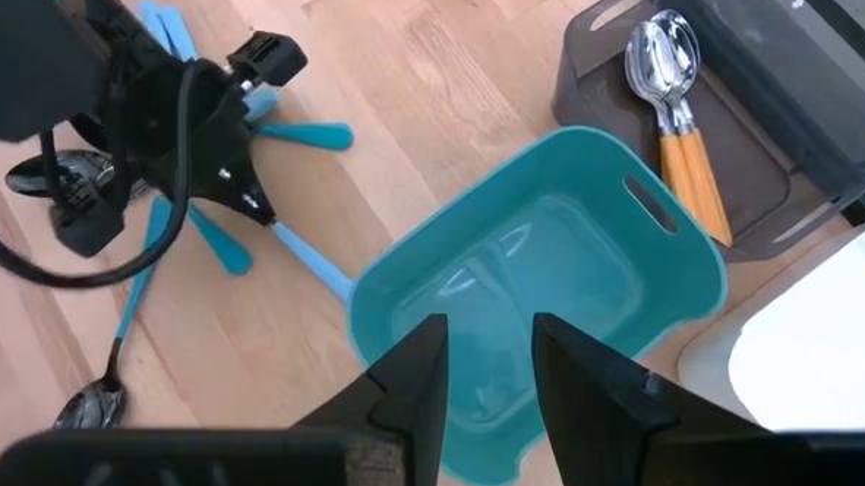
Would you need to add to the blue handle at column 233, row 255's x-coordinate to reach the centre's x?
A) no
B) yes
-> B
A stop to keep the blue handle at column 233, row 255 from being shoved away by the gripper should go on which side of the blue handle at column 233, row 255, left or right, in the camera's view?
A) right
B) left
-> B
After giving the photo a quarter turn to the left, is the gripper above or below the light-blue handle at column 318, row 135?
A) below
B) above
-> B
